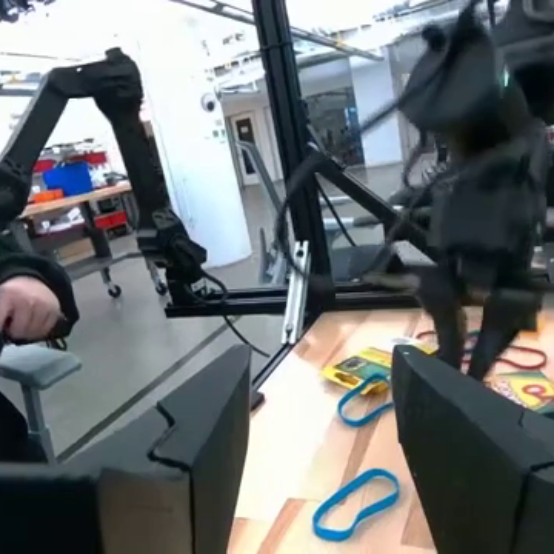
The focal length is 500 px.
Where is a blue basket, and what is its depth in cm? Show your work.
Pixel: (66, 177)
Endpoints: (46, 186), (88, 175)
Span in pixels = √((88 − 46)² + (186 − 175)²) = 43 px
True span ≈ 33.2 cm
Depth = focal length × true span / span in pixels = 500 × 33.2 / 43 = 386.0 cm
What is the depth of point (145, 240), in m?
0.81
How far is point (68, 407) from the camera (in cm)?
247.4
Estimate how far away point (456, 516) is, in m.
0.08
